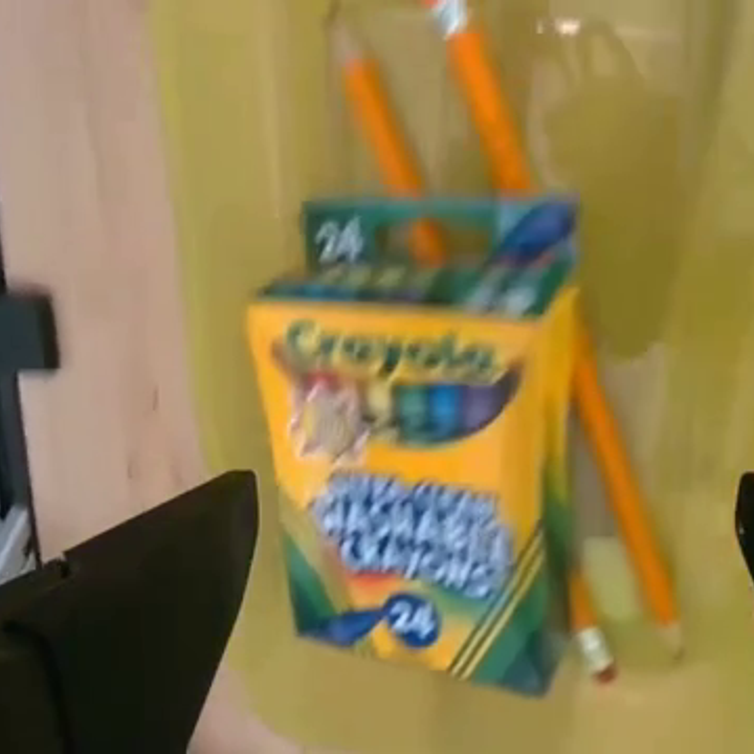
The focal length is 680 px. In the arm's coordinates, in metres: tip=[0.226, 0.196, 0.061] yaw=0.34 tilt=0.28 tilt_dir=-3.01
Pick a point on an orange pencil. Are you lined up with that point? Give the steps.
Orange pencil: pixel (472, 61)
Spot straight below the gripper: (540, 415)
Offset right in the image: about -0.022 m
Offset up in the image: about 0.073 m
Image right, in the arm's axes = (cos(yaw), sin(yaw)) = (cos(0.34), sin(0.34)) = (0.943, 0.333)
Image up, in the arm's axes = (-sin(yaw), cos(yaw)) = (-0.333, 0.943)
Move = offset right * image right + offset up * image up = -0.022 * (0.943, 0.333) + 0.073 * (-0.333, 0.943) = (-0.045, 0.062) m
Goal = tip + move = (0.226, 0.196) + (-0.045, 0.062) = (0.181, 0.258) m
Length of the move = sqrt((-0.045)^2 + 0.062^2) = 0.077 m
Lined up (within 0.02 m)? 0.077 >= 0.02, so no
